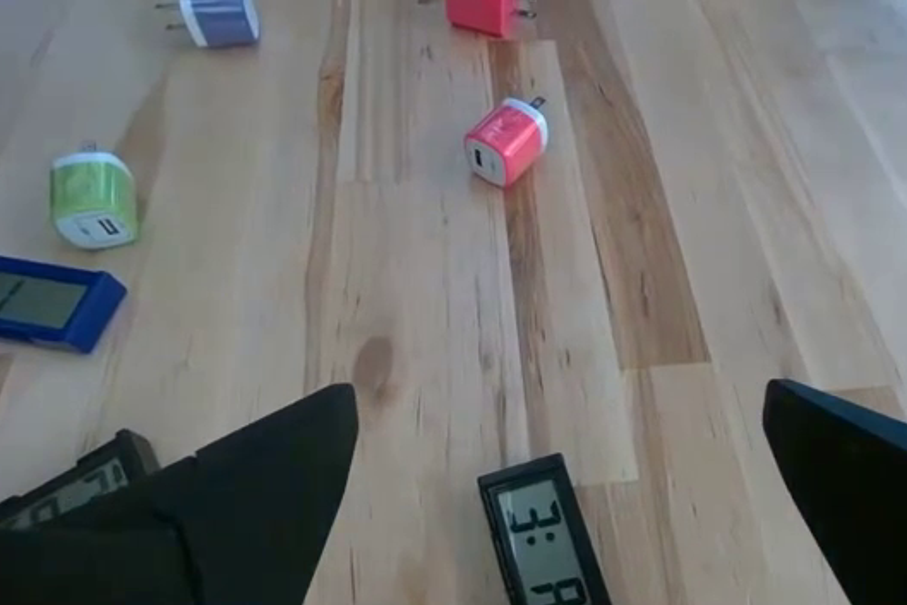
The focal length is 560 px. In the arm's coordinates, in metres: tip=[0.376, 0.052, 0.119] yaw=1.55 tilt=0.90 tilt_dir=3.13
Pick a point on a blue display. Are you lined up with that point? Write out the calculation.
Blue display: pixel (35, 304)
Going straight down, the gripper lands at: (550, 516)
Gap right in the image ≈ -0.223 m
Gap up in the image ≈ 0.083 m
Image right, in the arm's axes = (cos(yaw), sin(yaw)) = (cos(1.55), sin(1.55)) = (0.021, 1.000)
Image up, in the arm's axes = (-sin(yaw), cos(yaw)) = (-1.000, 0.021)
Move = gap right * image right + gap up * image up = -0.223 * (0.021, 1.000) + 0.083 * (-1.000, 0.021) = (-0.088, -0.221) m
Target = tip + move = (0.376, 0.052) + (-0.088, -0.221) = (0.288, -0.169) m
Length of the move = sqrt((-0.088)^2 + (-0.221)^2) = 0.238 m
Lined up (within 0.02 m)? 0.238 >= 0.02, so no
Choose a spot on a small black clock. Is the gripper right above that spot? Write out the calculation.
Small black clock: pixel (552, 578)
Going straight down, the gripper lands at: (550, 516)
Gap right in the image ≈ 0.001 m
Gap up in the image ≈ -0.021 m
Image right, in the arm's axes = (cos(yaw), sin(yaw)) = (cos(1.55), sin(1.55)) = (0.021, 1.000)
Image up, in the arm's axes = (-sin(yaw), cos(yaw)) = (-1.000, 0.021)
Move = gap right * image right + gap up * image up = 0.001 * (0.021, 1.000) + (-0.021) * (-1.000, 0.021) = (0.021, 0.001) m
Target = tip + move = (0.376, 0.052) + (0.021, 0.001) = (0.397, 0.053) m
Length of the move = sqrt(0.021^2 + 0.001^2) = 0.021 m
Lined up (within 0.02 m)? 0.021 >= 0.02, so no
